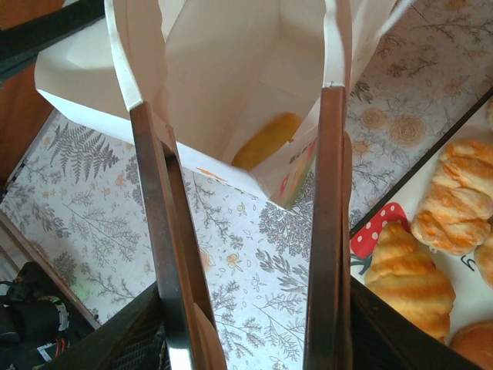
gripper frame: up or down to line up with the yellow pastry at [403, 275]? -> Down.
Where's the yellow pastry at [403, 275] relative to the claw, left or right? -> Right.
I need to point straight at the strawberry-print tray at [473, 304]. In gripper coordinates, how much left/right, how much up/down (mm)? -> Right 218 millimetres, then down 161 millimetres.
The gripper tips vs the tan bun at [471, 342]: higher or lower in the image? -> Higher.
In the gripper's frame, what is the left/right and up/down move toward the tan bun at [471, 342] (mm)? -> Right 196 millimetres, then down 169 millimetres.
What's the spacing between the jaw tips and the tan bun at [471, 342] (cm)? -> 27.9 centimetres.
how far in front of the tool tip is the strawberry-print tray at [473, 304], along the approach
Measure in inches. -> 5.4 inches.
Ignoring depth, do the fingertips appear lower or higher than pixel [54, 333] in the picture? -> Higher.
